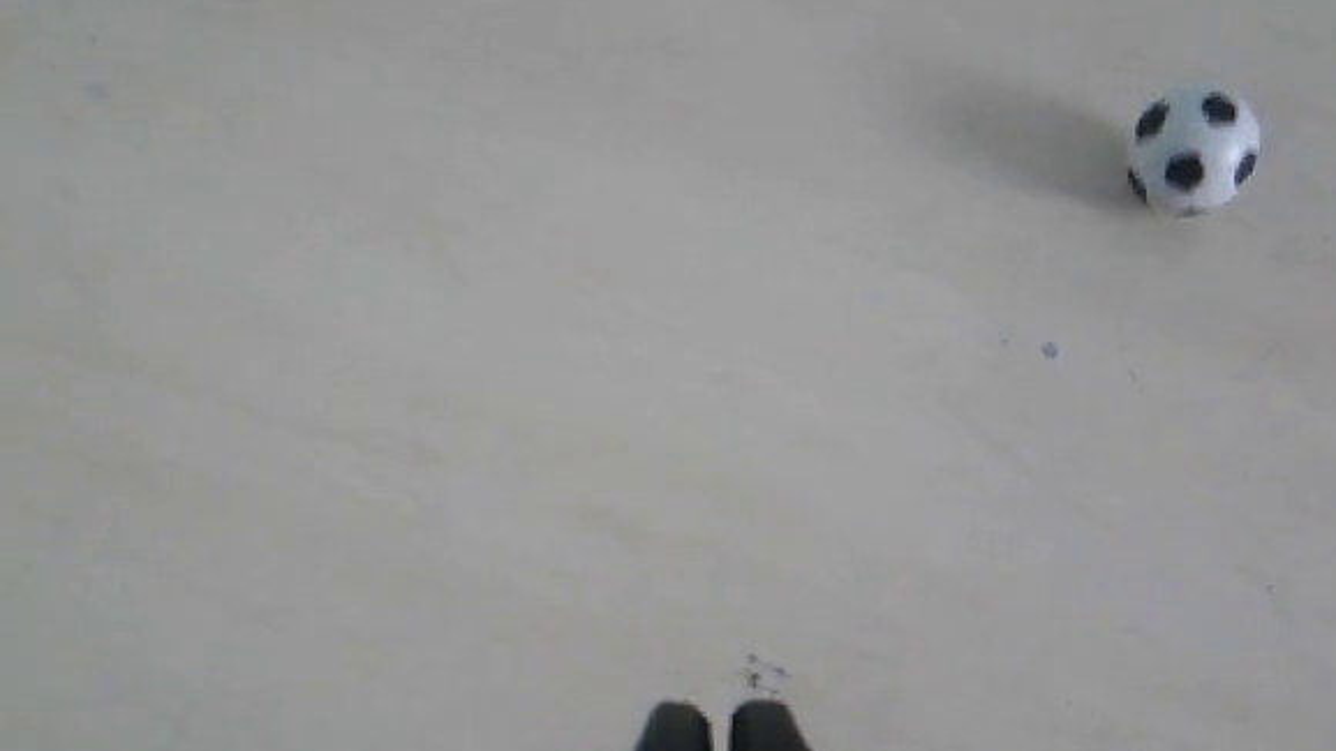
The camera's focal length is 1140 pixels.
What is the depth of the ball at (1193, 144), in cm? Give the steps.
True size ≈ 3.7 cm
Edges: (1193, 84), (1193, 213)
Apparent size = 213 − 84 = 129 px
Distance = focal length × true size ÷ apparent size = 1140 × 3.7 ÷ 129 = 32.7 cm
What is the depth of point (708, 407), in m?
0.331
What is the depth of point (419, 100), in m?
0.381
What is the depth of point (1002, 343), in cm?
33.6
